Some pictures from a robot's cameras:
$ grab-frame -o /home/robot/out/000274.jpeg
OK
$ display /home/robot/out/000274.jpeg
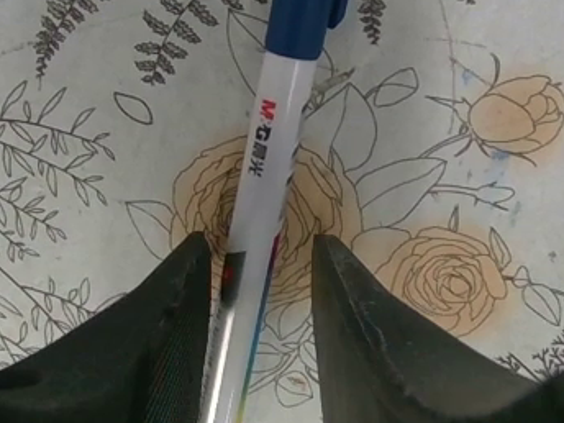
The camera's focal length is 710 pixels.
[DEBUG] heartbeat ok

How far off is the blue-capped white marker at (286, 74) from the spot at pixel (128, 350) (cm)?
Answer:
about 6.3 cm
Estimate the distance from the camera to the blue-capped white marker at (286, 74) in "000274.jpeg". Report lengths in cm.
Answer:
about 12.9 cm
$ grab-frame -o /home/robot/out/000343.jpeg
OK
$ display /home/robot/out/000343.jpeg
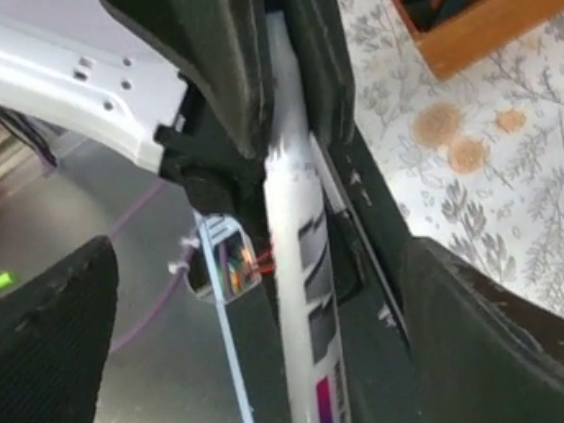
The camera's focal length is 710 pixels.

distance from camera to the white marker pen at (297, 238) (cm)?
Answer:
about 12.0 cm
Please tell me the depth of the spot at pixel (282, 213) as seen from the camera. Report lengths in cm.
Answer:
about 12.0 cm
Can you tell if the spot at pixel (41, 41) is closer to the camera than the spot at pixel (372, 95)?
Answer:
yes
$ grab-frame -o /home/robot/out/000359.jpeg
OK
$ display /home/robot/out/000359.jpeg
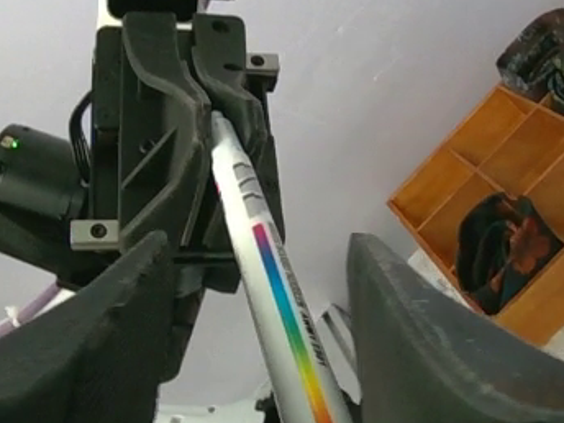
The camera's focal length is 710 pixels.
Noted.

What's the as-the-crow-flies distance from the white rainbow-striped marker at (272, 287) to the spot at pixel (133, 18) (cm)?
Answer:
about 18.7 cm
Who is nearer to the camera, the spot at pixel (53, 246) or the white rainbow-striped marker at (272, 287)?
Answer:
the white rainbow-striped marker at (272, 287)
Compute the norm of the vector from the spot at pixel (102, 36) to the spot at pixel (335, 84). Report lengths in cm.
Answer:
about 47.9 cm
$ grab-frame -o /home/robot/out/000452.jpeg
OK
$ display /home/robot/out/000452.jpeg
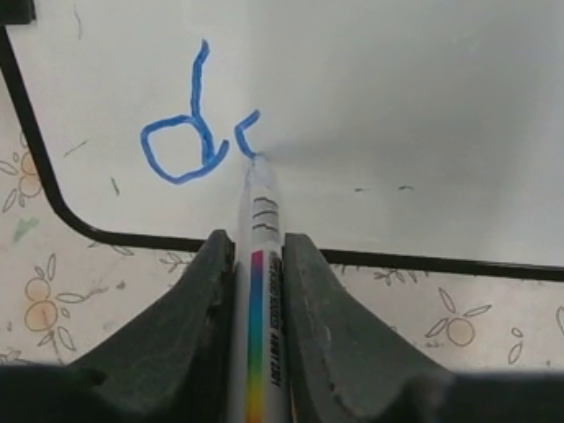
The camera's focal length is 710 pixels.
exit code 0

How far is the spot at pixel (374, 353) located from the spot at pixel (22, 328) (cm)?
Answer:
about 21.1 cm
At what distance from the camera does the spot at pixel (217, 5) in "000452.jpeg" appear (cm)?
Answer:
about 18.6 cm
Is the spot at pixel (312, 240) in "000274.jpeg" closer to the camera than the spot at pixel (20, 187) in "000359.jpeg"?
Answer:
yes
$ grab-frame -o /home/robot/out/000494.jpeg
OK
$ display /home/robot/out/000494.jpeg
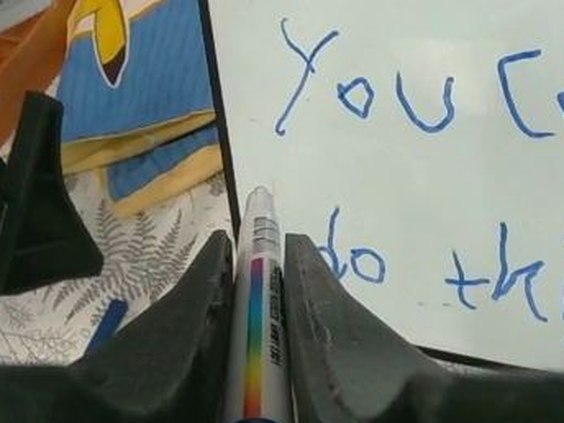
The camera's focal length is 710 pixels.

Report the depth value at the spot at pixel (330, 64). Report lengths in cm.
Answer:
about 32.5 cm
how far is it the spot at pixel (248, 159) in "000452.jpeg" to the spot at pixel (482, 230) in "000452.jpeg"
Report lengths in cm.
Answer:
about 7.5 cm
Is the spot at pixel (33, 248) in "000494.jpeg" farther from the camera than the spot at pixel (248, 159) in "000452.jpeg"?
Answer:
yes
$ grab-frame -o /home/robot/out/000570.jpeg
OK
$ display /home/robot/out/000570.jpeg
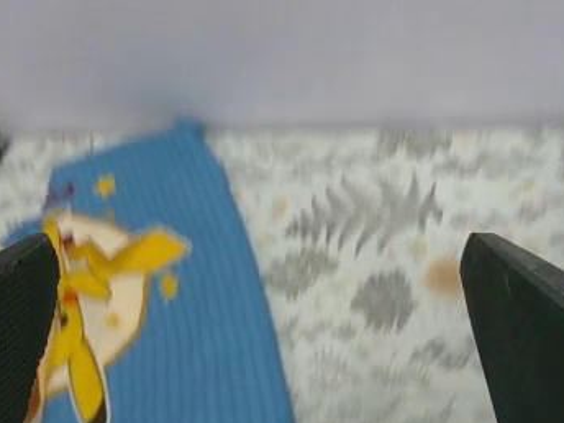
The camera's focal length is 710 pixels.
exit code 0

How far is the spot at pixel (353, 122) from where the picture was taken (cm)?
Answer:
about 77.3 cm
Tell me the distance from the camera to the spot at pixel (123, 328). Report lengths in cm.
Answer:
about 67.9 cm
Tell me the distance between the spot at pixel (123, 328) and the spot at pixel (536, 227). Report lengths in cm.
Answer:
about 39.2 cm
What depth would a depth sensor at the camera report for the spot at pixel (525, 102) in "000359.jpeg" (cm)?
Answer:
about 69.1 cm
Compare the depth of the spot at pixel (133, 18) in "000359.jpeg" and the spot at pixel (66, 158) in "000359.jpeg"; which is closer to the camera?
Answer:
the spot at pixel (133, 18) in "000359.jpeg"
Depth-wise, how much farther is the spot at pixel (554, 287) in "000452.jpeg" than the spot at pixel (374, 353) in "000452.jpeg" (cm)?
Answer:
about 16.0 cm
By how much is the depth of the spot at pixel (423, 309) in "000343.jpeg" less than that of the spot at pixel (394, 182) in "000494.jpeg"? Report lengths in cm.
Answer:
20.0 cm
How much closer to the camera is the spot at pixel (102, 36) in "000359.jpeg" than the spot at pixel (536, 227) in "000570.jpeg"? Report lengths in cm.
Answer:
35.8 cm
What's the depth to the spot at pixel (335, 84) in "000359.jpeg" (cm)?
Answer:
about 73.8 cm
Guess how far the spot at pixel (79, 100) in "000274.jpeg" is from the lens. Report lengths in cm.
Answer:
about 14.2 cm
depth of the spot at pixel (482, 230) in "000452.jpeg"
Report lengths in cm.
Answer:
about 21.9 cm
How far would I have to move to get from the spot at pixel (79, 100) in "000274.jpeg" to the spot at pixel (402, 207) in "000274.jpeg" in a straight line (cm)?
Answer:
about 7.0 cm
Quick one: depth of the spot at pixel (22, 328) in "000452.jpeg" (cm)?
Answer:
about 26.5 cm
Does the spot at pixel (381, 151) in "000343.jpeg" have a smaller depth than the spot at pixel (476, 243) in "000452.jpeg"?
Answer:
no
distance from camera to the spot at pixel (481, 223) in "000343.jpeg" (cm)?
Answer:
about 48.1 cm
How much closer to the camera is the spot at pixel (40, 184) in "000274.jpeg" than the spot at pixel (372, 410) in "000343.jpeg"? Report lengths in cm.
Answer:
30.9 cm
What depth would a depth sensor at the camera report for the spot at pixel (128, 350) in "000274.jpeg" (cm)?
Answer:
about 8.5 cm
